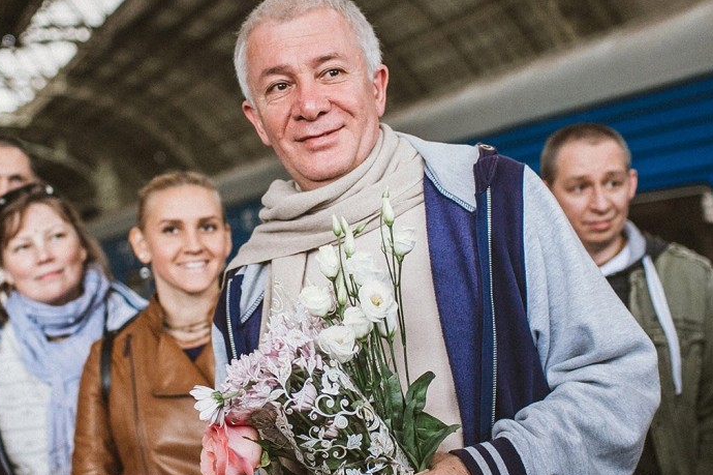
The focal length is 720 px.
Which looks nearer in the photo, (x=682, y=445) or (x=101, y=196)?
(x=682, y=445)

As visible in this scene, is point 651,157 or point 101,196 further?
point 101,196

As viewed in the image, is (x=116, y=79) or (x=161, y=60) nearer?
(x=161, y=60)

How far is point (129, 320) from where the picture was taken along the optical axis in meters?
3.01

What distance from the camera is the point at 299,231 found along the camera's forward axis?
1.98 meters

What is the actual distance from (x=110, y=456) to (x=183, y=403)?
370 millimetres

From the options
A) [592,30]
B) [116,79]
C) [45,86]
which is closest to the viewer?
[592,30]

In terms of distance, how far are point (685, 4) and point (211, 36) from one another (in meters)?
12.8

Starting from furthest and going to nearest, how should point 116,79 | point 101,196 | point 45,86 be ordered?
point 45,86
point 116,79
point 101,196

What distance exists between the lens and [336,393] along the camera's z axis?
146 cm

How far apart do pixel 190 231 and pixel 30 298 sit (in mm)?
848

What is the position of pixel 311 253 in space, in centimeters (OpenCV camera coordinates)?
(-13, 4, 199)

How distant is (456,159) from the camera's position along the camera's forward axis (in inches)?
76.5

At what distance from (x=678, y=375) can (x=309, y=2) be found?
1.91 m

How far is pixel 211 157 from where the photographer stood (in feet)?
57.8

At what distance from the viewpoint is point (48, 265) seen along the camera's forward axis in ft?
10.2

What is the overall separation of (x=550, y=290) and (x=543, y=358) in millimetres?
172

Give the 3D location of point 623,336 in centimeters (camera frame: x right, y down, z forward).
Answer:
(63, 24, 174)

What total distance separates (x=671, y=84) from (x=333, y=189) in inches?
72.9

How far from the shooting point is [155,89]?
17588mm

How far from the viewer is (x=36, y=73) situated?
70.5ft

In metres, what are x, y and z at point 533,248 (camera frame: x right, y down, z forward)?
(0.43, 0.03, 1.80)

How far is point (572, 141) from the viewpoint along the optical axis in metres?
2.91
